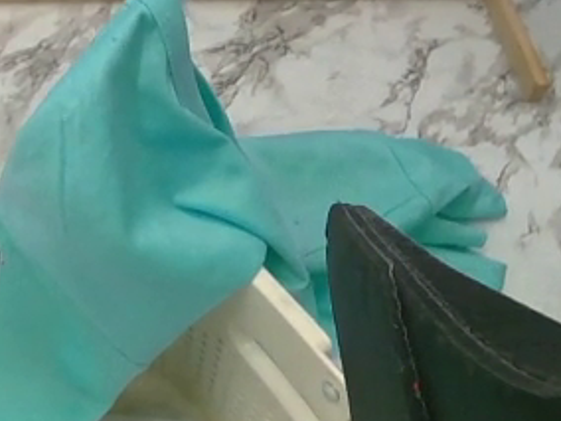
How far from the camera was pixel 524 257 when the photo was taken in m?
0.593

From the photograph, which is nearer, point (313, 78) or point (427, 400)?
point (427, 400)

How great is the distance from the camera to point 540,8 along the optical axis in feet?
2.463

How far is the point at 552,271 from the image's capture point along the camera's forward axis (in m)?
0.590

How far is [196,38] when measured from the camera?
67.7cm

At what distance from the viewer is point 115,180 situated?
0.938 ft

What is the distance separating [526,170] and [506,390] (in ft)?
1.959

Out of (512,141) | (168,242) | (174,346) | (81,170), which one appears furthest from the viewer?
(512,141)

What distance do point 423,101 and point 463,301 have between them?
23.10 inches

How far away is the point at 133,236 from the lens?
29.5 centimetres

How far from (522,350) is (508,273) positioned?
52.1cm

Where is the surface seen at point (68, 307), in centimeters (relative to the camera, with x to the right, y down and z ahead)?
(-8.6, 3.9, 31.2)

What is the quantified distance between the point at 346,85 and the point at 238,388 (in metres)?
0.335

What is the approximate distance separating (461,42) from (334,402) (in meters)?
0.471

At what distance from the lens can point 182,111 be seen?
1.022 feet

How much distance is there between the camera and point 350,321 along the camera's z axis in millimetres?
133

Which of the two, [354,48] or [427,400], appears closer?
[427,400]

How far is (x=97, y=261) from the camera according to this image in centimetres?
29.6

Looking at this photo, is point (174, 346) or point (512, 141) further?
point (512, 141)

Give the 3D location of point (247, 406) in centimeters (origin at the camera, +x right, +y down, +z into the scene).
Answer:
(-1.8, 9.8, 40.6)

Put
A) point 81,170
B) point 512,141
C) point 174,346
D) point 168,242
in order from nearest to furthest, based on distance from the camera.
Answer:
1. point 81,170
2. point 168,242
3. point 174,346
4. point 512,141

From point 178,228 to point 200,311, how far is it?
3.6cm

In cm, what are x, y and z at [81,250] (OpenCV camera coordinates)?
(-7.6, 1.5, 29.3)
